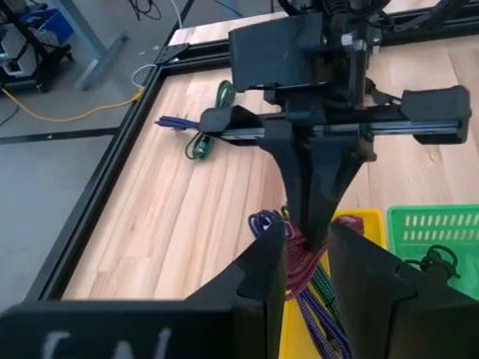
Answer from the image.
**Question:** How far from the camera would you say the green basket at x=477, y=229 is?
**Answer:** Roughly 0.320 m.

**Question:** Exercise: find the lateral displacement from the fingertips to the green basket at x=477, y=229.
**Answer:** 0.187 m right, more or less.

